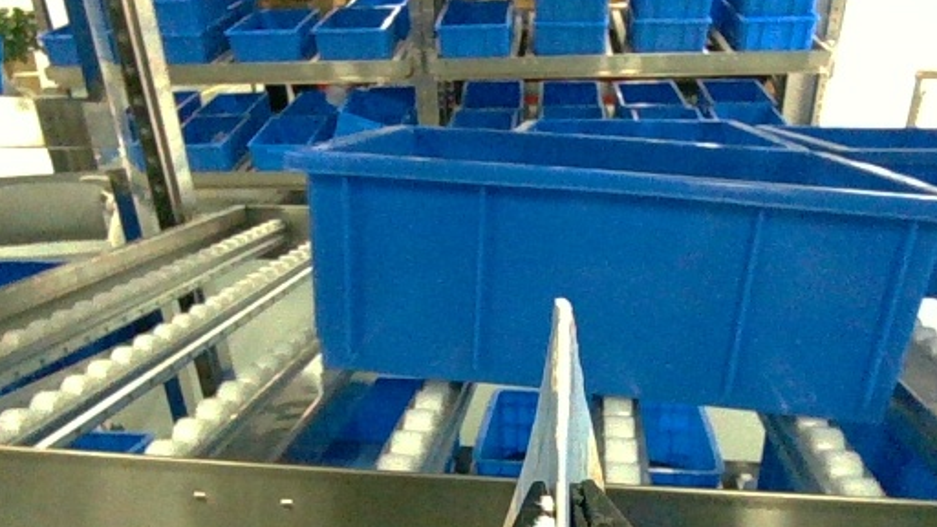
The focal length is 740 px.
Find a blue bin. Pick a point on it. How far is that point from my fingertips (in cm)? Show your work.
Where the fingertips would meet: pixel (563, 509), depth: about 10.0 cm
Blue bin: pixel (754, 246), depth: about 52.1 cm
Forward = object depth - fingertip depth = 52.1 - 10.0 = 42.1 cm
Right of the fingertips: about 17.2 cm
Down from the fingertips: about -9.1 cm
Straight-line distance = sqrt(forward^2 + right^2 + down^2) = sqrt(42.1^2 + 17.2^2 + (-9.1)^2) = 46.4 cm
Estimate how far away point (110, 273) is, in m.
1.01
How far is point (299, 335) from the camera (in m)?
0.76
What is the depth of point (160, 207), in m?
1.19
